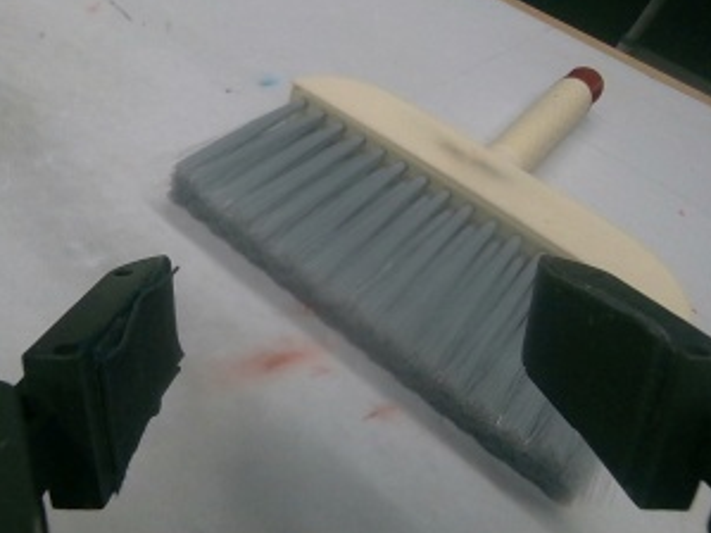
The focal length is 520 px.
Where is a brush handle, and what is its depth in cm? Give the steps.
Position in the image: (526, 141)
Opposite edges: (535, 101), (567, 133)
Span in the image = √((567 − 535)² + (133 − 101)²) = 45 px
True span ≈ 2.1 cm
Depth = focal length × true span / span in the image = 520 × 2.1 / 45 = 24.3 cm
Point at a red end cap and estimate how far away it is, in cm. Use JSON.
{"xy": [586, 74], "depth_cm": 27.6}
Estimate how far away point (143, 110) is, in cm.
20.6
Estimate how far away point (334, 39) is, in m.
0.288
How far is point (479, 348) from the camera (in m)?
0.146
